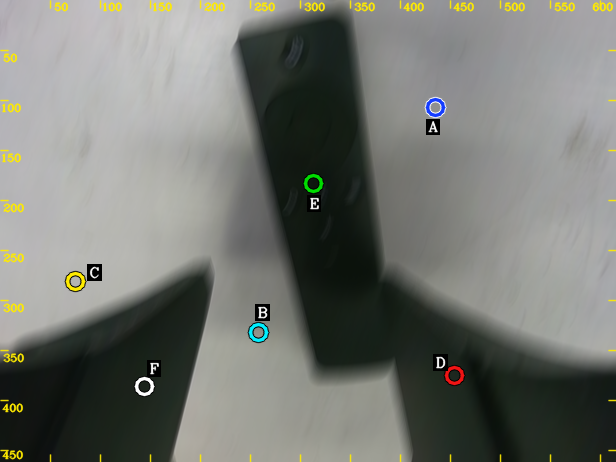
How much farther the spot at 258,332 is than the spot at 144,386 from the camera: 94 millimeters.
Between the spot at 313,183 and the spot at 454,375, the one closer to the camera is the spot at 454,375.
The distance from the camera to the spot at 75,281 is 182 millimeters.
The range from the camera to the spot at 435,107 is 139 millimeters.
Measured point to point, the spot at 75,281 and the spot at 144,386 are 115 millimeters apart.
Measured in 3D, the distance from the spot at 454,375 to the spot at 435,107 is 100 millimeters.
